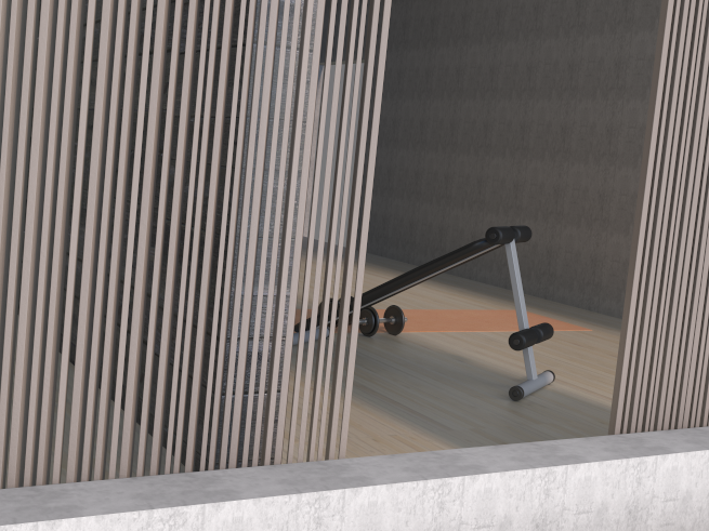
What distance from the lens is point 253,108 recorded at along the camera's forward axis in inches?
83.6

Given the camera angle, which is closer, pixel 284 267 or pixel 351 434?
pixel 284 267

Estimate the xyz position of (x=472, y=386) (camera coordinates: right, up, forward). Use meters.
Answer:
(0.54, -0.56, 4.44)

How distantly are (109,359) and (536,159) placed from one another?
250 inches

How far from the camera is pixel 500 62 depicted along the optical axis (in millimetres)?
8380

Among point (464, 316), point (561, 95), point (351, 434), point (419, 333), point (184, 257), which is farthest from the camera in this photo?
point (561, 95)

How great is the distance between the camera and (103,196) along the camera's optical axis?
1.98 metres

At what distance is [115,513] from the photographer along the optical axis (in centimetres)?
188

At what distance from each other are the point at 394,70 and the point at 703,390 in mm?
7229

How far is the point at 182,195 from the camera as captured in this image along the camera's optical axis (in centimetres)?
210

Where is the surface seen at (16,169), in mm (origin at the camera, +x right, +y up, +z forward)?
(-667, 190, 1887)

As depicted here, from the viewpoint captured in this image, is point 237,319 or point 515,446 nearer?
point 237,319

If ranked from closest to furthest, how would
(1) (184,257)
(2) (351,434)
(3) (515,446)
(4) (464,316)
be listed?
(1) (184,257), (3) (515,446), (2) (351,434), (4) (464,316)

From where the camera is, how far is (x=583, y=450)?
2.64 metres

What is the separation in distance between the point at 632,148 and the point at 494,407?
3618 millimetres

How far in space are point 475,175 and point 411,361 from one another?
13.4 feet

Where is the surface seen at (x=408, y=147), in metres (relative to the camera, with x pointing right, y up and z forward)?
(0.54, 1.18, 9.57)

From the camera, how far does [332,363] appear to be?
15.2ft

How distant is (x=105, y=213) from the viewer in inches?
78.3

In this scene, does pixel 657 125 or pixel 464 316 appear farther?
pixel 464 316

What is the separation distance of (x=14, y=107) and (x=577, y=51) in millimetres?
6344

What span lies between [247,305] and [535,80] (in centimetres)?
628

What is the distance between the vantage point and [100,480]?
204 cm
